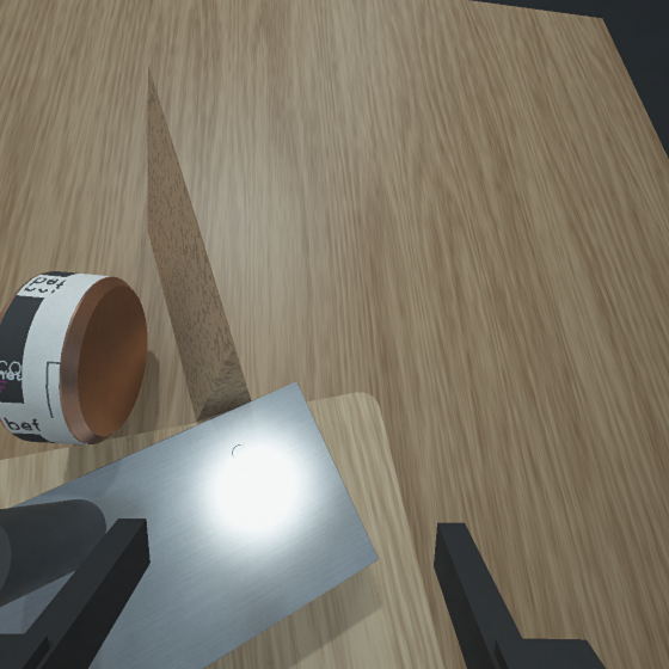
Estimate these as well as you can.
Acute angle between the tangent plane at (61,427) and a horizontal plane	61°
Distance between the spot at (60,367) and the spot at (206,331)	0.06 meters
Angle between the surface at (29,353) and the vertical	75°
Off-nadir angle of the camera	22°
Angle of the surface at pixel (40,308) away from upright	78°
